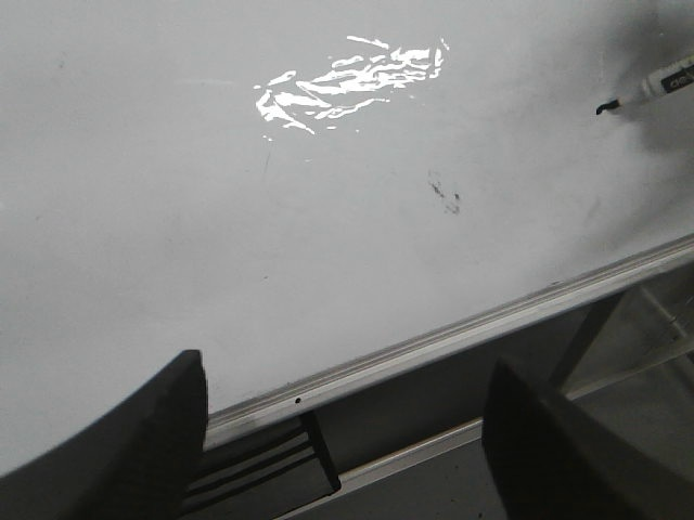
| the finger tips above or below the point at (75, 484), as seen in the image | above |
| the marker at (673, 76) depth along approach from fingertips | 22 cm |
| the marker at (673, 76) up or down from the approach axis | up |
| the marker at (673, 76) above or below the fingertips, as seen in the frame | above |
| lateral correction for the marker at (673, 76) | right |
